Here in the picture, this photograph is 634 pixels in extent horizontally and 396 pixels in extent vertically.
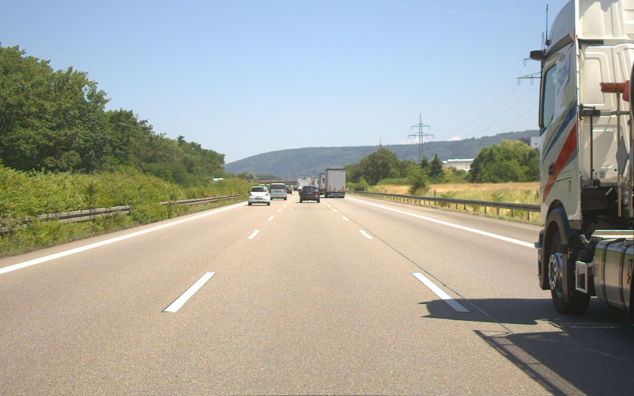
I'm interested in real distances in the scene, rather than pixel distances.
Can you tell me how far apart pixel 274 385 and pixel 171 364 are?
125 cm

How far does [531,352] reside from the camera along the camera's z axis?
1045 centimetres

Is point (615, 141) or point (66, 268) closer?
point (615, 141)

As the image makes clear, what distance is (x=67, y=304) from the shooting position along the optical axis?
47.5 ft

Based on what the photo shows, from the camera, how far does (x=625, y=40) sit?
451 inches

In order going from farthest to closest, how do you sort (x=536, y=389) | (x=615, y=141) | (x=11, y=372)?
(x=615, y=141)
(x=11, y=372)
(x=536, y=389)

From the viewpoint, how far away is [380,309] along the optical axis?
14.1 m

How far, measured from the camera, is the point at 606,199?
11.4 m

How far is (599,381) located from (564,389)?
53 centimetres

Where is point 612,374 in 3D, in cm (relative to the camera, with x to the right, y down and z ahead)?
(243, 147, 924)

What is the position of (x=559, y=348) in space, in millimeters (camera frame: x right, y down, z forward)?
(2308, 1451, 10655)

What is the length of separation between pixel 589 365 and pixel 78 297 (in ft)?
25.3

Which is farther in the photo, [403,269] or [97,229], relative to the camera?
[97,229]

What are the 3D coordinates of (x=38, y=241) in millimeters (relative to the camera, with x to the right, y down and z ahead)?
(-6229, 1052, 25458)

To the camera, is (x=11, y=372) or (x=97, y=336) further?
(x=97, y=336)

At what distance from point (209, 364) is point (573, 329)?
446 cm

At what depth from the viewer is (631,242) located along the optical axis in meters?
11.3

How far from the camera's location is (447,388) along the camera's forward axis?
28.0 ft

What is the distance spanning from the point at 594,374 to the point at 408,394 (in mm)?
1828

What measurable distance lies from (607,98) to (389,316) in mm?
3666

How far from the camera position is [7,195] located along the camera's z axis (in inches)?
945

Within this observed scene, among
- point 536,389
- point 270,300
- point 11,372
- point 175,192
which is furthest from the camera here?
point 175,192

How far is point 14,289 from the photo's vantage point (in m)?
16.4
